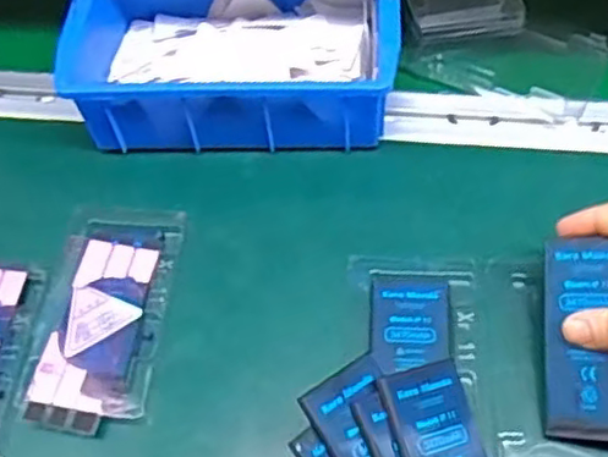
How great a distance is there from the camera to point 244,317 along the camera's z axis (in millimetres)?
448

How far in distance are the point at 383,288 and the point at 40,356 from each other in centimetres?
19.3

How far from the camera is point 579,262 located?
1.307 ft

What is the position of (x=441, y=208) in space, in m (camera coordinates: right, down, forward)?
(0.083, -0.012, 0.474)

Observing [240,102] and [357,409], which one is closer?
[357,409]

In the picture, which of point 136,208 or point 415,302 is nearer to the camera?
point 415,302

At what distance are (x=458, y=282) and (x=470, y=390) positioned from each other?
0.063 m

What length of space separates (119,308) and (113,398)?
52 millimetres

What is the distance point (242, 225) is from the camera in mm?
473

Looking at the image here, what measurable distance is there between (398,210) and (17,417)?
0.243m

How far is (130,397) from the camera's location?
1.395ft

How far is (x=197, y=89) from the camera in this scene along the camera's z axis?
0.463 meters

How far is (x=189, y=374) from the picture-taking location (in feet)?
1.420

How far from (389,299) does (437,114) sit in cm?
14.5

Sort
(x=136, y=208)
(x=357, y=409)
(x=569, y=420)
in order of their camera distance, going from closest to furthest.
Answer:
(x=357, y=409) → (x=569, y=420) → (x=136, y=208)

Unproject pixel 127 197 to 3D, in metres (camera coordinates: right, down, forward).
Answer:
(-0.109, -0.019, 0.488)

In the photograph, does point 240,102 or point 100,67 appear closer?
point 240,102

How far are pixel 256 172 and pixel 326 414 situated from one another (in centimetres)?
19.1

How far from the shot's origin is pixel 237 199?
18.95 inches

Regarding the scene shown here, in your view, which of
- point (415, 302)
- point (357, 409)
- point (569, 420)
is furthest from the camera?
point (415, 302)

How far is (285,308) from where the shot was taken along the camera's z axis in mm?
448

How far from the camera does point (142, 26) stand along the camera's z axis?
22.08 inches

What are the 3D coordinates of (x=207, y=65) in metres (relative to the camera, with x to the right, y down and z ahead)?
(-0.061, -0.104, 0.498)
